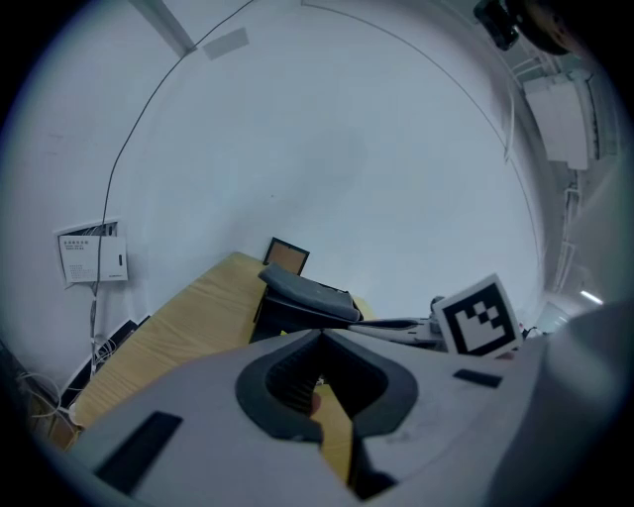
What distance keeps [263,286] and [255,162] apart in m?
0.424

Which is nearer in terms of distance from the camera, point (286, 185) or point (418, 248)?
point (286, 185)

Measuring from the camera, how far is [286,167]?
1.562 ft

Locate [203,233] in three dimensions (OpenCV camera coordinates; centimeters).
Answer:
(-44.5, -7.8, 49.8)

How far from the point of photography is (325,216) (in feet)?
1.761

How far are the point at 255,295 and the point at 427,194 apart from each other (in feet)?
2.505

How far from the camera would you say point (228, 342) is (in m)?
0.215

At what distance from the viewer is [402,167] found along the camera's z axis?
50.8cm

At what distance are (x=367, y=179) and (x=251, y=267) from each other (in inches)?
20.71

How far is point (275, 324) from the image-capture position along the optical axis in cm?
29.3

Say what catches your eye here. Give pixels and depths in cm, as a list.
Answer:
- black box (296, 307): 29.5 cm

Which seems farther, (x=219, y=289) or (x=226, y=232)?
(x=226, y=232)

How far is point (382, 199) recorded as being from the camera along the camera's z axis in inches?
21.16

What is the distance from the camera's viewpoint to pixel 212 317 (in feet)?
0.796

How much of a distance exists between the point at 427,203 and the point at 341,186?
1.316 ft

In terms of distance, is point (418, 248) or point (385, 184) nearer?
point (385, 184)

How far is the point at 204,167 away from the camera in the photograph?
1.419 feet

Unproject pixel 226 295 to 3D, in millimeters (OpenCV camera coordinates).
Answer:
(-217, 101, 316)
